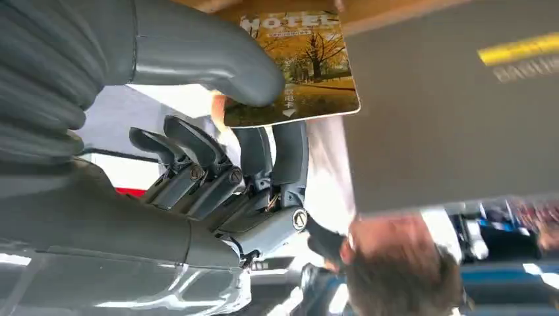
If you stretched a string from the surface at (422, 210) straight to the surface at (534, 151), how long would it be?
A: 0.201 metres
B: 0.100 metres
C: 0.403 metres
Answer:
B: 0.100 metres
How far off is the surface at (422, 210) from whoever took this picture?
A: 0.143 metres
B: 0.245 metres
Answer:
B: 0.245 metres
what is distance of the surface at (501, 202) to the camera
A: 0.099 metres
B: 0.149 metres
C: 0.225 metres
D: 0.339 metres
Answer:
C: 0.225 metres
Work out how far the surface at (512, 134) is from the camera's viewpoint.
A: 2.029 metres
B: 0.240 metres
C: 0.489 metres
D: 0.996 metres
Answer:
B: 0.240 metres
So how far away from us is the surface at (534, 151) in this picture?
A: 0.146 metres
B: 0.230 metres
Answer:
B: 0.230 metres
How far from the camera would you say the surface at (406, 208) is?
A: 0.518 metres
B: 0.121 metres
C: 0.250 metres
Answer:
C: 0.250 metres
